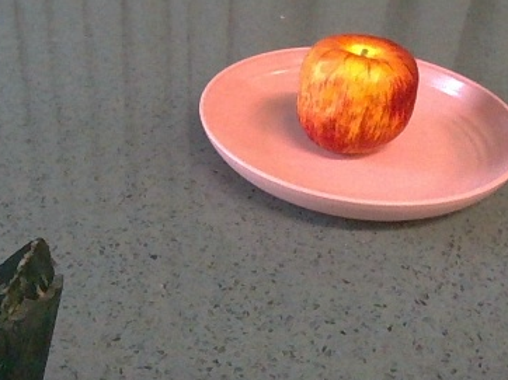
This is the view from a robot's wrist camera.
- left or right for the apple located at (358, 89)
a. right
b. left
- a
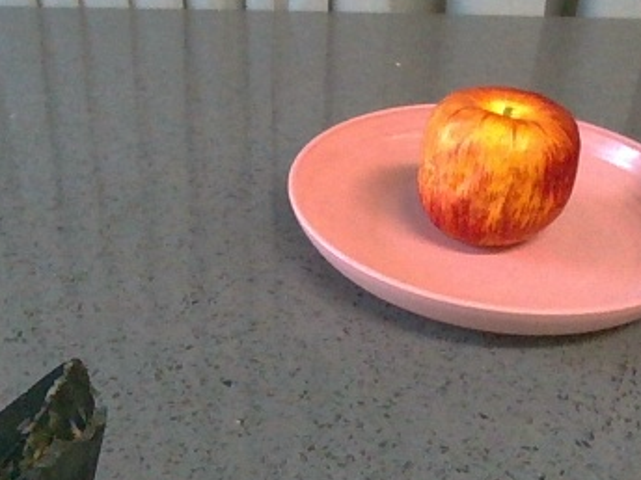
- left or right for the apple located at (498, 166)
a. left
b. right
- b
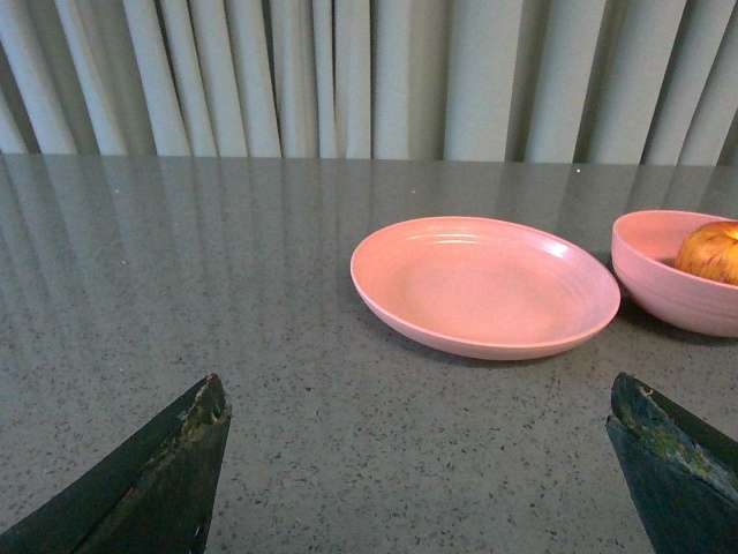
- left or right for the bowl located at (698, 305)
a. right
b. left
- a
